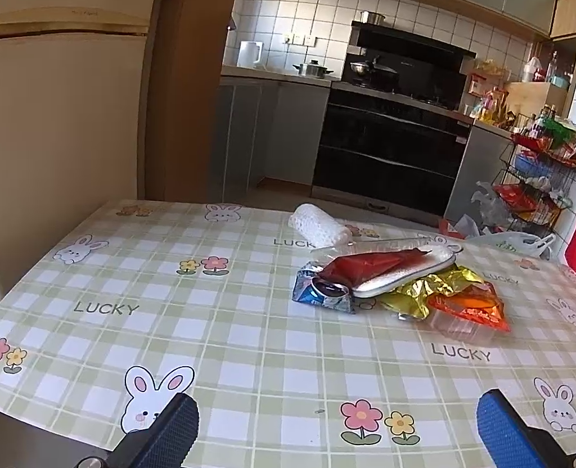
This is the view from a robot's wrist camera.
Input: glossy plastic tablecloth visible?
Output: Yes
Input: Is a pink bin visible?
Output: No
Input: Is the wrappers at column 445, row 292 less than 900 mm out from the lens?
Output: Yes
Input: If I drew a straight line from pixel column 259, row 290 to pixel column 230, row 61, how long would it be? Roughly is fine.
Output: Approximately 2552 mm.
